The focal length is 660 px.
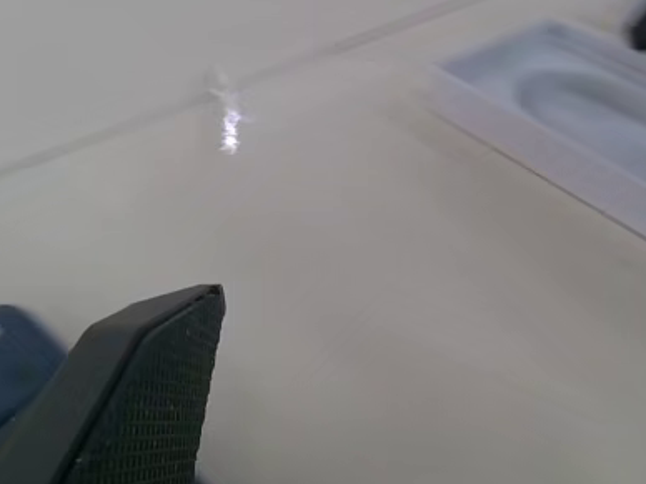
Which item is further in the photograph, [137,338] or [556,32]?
[556,32]

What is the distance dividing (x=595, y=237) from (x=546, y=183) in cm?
3.3

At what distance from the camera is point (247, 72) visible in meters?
0.315

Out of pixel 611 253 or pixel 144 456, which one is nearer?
pixel 144 456

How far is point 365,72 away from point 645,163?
0.135 meters

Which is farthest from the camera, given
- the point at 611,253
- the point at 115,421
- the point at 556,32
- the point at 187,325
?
the point at 556,32

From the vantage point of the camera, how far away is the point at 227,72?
314 millimetres

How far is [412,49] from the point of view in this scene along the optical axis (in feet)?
1.106

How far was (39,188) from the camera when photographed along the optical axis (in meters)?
0.248

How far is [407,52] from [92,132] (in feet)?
0.514

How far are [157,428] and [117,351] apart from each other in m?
0.010

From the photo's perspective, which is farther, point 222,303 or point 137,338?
point 222,303

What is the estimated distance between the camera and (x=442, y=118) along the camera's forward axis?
287mm

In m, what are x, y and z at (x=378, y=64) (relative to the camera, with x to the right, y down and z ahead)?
(0.028, -0.088, 0.324)

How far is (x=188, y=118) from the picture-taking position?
0.283 metres

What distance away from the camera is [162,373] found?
0.078m

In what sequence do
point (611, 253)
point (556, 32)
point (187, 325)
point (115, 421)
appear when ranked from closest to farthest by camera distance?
point (115, 421), point (187, 325), point (611, 253), point (556, 32)

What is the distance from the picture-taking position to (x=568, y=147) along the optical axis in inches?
9.49

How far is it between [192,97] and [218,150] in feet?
0.145

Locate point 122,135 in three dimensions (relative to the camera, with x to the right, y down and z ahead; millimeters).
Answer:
(-80, -43, 274)

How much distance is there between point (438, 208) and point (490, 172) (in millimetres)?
34

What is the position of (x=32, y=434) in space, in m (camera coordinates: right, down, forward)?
(-0.027, 0.018, 0.063)

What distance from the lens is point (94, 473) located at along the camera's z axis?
0.205 feet
